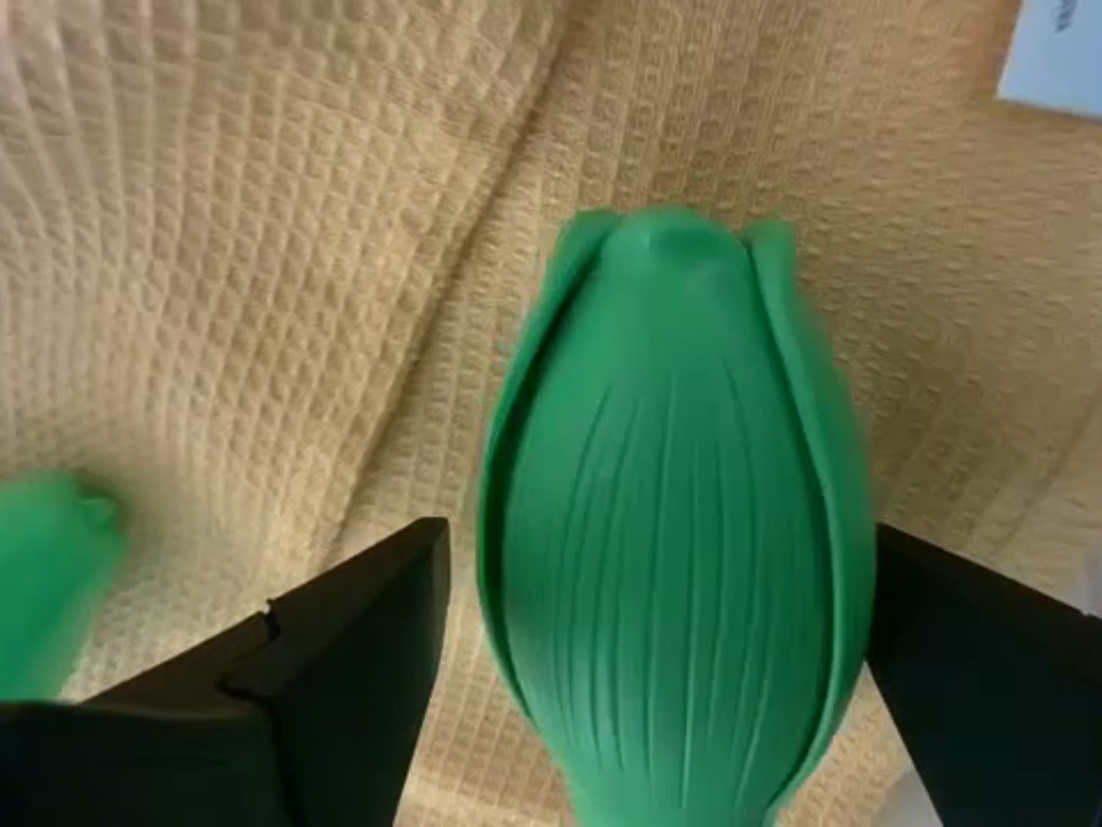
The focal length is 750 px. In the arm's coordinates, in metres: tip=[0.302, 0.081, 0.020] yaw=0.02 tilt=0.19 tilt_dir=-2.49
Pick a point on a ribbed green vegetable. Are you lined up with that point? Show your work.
Ribbed green vegetable: pixel (669, 506)
Spot straight below the gripper: (651, 550)
Offset right in the image ~ 0.002 m
Offset up in the image ~ 0.022 m
Image right, in the arm's axes = (cos(yaw), sin(yaw)) = (cos(0.02), sin(0.02)) = (1.000, 0.020)
Image up, in the arm's axes = (-sin(yaw), cos(yaw)) = (-0.020, 1.000)
Move = offset right * image right + offset up * image up = 0.002 * (1.000, 0.020) + 0.022 * (-0.020, 1.000) = (0.002, 0.022) m
New position = tip + move = (0.302, 0.081) + (0.002, 0.022) = (0.304, 0.103) m
Distance to move = sqrt(0.002**2 + 0.022**2) = 0.022 m
Lined up (within 0.02 m)? 0.022 >= 0.02, so no
